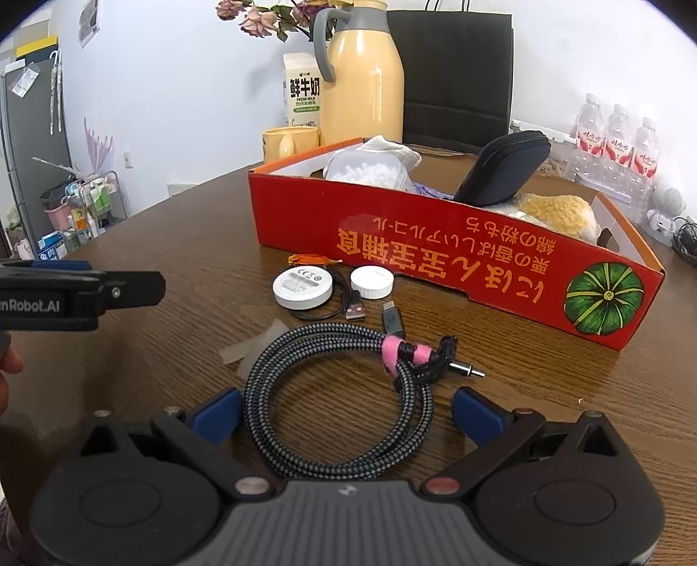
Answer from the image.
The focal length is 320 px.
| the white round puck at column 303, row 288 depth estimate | 21 centimeters |
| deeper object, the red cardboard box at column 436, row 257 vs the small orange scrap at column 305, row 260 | The small orange scrap |
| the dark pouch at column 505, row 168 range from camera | 20 centimeters |
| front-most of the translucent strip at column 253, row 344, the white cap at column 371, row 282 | The translucent strip |
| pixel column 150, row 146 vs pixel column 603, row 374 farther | Pixel column 150, row 146 |
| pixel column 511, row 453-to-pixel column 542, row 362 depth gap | 11 centimeters |
